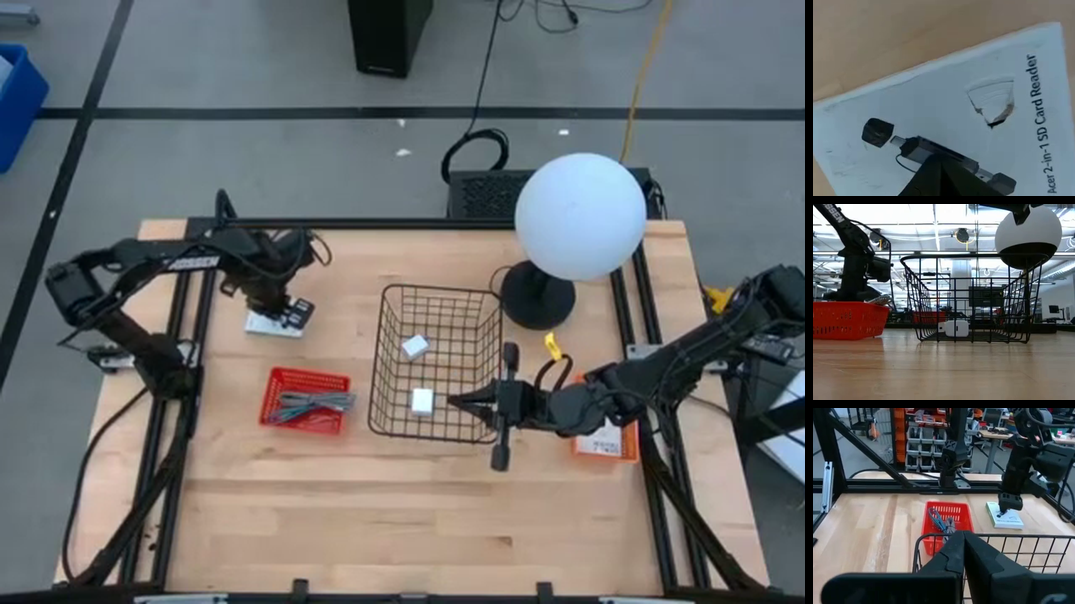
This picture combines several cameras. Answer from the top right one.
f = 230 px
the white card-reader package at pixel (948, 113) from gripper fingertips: 1 in
